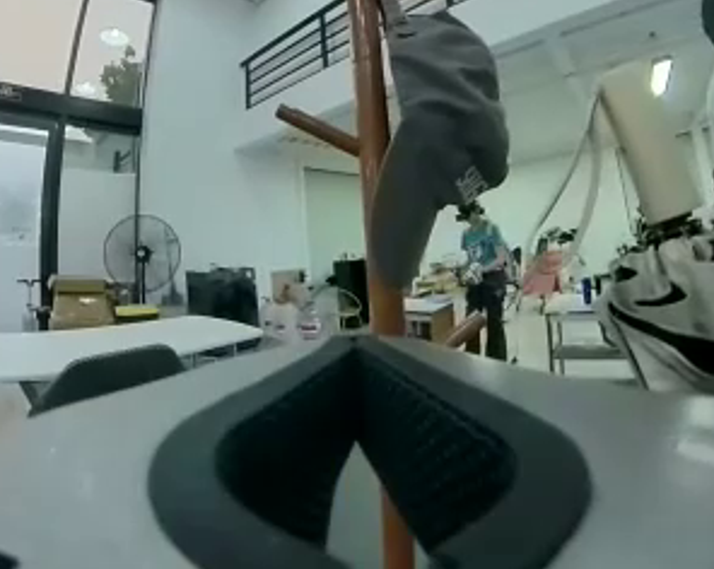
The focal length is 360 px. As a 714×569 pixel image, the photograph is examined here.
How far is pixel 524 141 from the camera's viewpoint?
498.3 centimetres

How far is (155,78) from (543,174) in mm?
5826

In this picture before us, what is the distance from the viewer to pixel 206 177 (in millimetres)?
3808

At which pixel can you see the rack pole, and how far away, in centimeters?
[360,32], 29.0 centimeters

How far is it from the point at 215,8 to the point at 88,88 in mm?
1970

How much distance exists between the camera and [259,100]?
3.87 m

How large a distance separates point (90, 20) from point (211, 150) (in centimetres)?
214.3

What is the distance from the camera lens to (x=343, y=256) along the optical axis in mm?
5461

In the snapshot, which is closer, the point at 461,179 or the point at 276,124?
the point at 461,179

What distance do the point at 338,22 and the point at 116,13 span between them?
2.75 m

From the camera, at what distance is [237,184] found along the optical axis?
13.463 ft

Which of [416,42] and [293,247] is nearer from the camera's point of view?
[416,42]

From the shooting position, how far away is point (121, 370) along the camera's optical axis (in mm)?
781

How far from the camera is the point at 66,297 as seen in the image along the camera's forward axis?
9.368 ft

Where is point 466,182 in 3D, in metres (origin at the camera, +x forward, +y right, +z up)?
(0.298, 0.095, 0.084)

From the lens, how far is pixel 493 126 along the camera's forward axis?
0.26m

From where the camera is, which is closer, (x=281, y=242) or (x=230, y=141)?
(x=230, y=141)

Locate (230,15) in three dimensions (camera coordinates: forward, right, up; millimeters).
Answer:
(3679, -1692, 3418)
